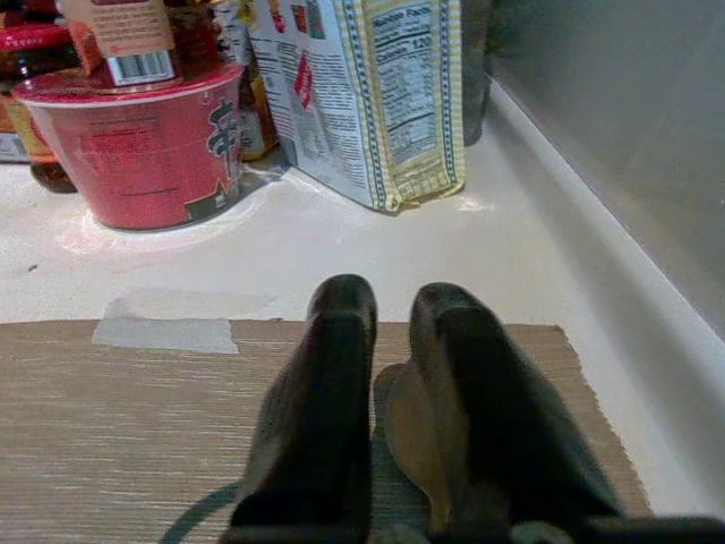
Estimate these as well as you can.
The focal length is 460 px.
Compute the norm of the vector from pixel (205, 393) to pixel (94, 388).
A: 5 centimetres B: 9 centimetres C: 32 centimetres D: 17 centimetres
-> A
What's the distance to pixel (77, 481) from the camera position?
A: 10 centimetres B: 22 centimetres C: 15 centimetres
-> C
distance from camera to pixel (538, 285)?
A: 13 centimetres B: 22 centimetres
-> B
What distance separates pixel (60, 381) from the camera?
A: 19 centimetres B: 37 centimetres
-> A
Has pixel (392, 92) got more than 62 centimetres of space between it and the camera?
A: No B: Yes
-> A
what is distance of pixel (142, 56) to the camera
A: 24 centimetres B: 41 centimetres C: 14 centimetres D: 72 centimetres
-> A
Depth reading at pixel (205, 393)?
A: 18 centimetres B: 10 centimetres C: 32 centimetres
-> A
